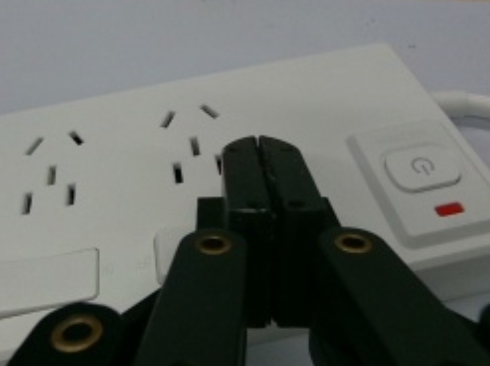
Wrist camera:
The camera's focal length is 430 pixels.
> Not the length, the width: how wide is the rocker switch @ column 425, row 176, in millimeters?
18
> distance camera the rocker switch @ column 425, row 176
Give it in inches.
4.4
